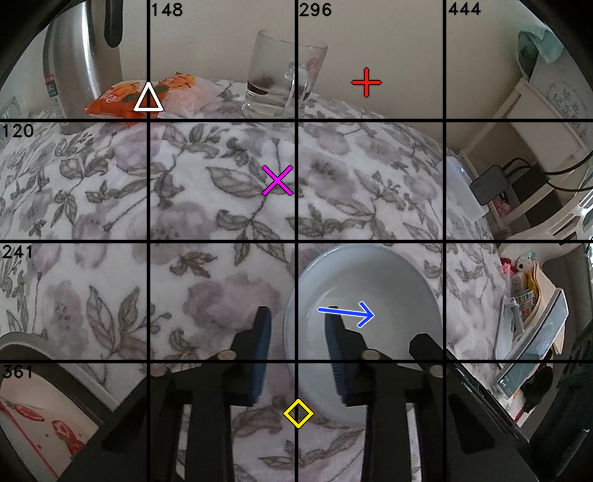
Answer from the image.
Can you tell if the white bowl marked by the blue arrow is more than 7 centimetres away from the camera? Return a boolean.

True

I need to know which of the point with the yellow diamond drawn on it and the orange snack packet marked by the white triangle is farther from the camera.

The orange snack packet marked by the white triangle.

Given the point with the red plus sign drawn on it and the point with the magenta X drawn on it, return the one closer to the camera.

The point with the magenta X drawn on it.

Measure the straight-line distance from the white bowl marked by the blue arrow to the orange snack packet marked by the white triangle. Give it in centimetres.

32.9 centimetres.

